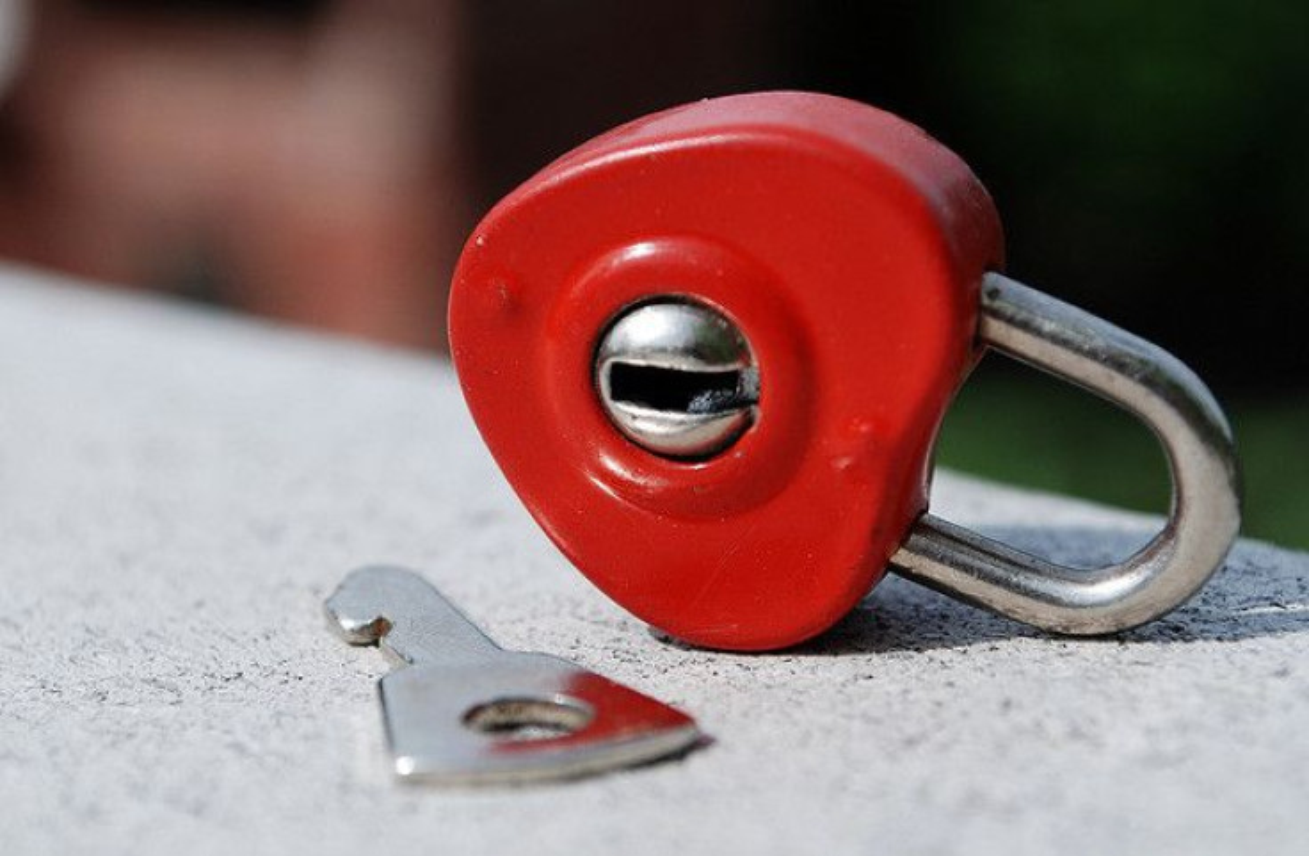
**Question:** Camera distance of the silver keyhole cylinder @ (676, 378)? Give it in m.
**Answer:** About 0.162 m

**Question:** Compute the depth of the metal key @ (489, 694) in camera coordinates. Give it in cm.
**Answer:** About 15.6 cm

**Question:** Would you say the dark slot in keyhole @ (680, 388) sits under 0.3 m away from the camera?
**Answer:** Yes

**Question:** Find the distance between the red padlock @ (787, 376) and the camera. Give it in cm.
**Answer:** About 15.8 cm

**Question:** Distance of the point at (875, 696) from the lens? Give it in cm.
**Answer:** About 16.0 cm

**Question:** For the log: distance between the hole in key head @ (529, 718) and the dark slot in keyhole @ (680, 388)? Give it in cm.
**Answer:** About 2.1 cm

